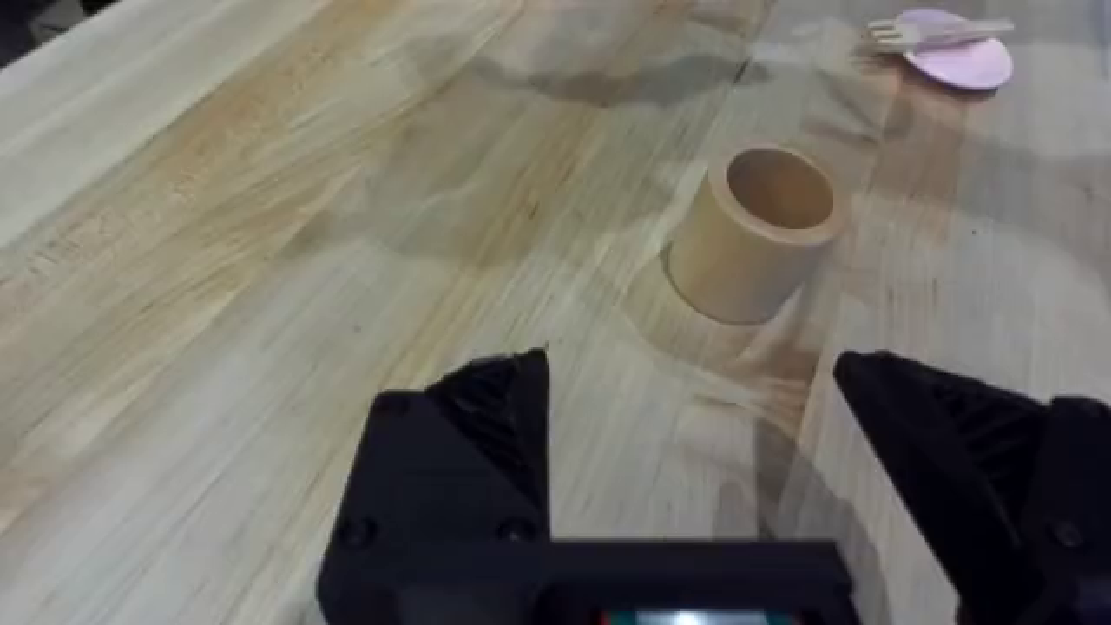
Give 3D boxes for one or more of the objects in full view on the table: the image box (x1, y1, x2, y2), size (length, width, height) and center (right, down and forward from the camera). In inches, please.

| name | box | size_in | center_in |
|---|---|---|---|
| tan cylindrical cup | [667, 148, 847, 323] | [2.3, 2.1, 2.3] | [3.3, -1.2, 10.8] |

